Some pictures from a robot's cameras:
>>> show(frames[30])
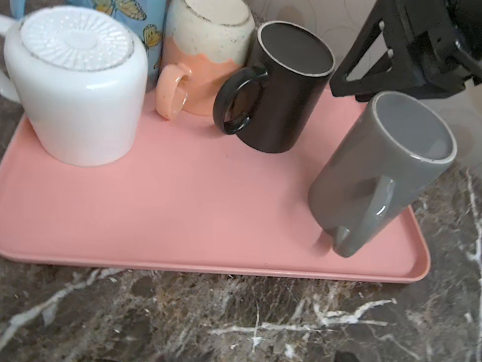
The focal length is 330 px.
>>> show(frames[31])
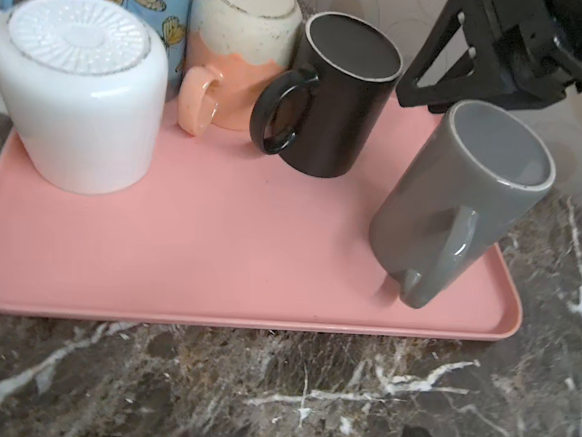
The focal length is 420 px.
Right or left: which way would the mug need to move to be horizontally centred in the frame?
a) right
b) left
b) left
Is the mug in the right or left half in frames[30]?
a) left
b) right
b) right
